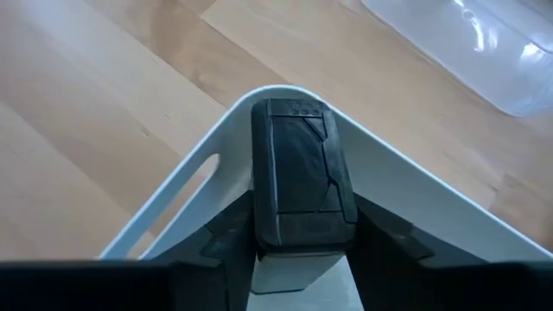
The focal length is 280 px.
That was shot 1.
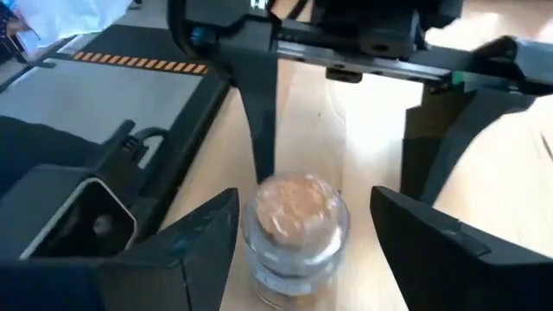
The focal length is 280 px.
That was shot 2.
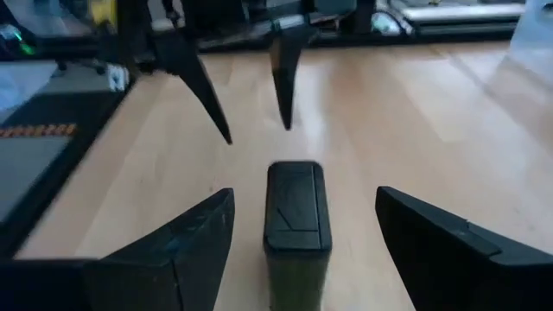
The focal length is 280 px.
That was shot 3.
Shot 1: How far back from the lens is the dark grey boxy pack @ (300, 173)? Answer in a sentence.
The distance from the camera to the dark grey boxy pack @ (300, 173) is 8.9cm.

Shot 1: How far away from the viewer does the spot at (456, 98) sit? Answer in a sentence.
The spot at (456, 98) sits 22.0cm from the camera.

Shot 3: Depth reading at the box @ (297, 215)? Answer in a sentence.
The camera sees the box @ (297, 215) at a depth of 12.5cm.

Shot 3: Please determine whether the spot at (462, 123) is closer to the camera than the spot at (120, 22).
Nope.

